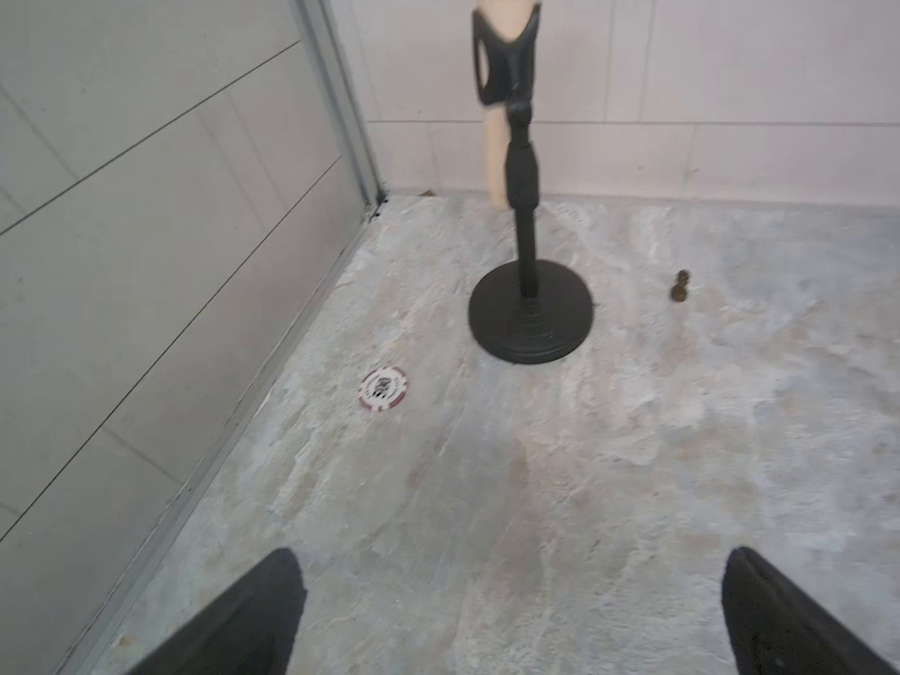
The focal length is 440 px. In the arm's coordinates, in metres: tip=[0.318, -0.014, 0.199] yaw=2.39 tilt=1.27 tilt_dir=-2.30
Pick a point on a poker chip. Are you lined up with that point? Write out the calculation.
Poker chip: pixel (384, 390)
Spot straight below the gripper: below the image
Gap right in the image ≈ -0.120 m
Gap up in the image ≈ 0.186 m
Image right, in the arm's axes = (cos(yaw), sin(yaw)) = (cos(2.39), sin(2.39)) = (-0.731, 0.683)
Image up, in the arm's axes = (-sin(yaw), cos(yaw)) = (-0.683, -0.731)
Move = gap right × image right + gap up × image up = -0.120 × (-0.731, 0.683) + 0.186 × (-0.683, -0.731) = (-0.039, -0.218) m
New position = tip + move = (0.318, -0.014) + (-0.039, -0.218) = (0.279, -0.232) m
Length of the move = √((-0.039)² + (-0.218)²) = 0.221 m
Lined up (within 0.02 m)? 0.221 ≥ 0.02, so no
